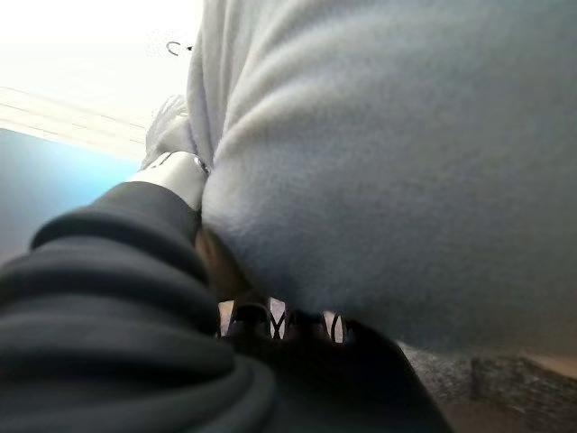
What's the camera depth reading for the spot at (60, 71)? Approximately 1.33 metres.
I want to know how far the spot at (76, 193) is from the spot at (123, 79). About 0.97 metres, straight-line.
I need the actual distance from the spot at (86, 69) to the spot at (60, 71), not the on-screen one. That's roughly 0.10 metres.
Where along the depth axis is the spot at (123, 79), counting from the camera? Estimated at 1.41 metres.
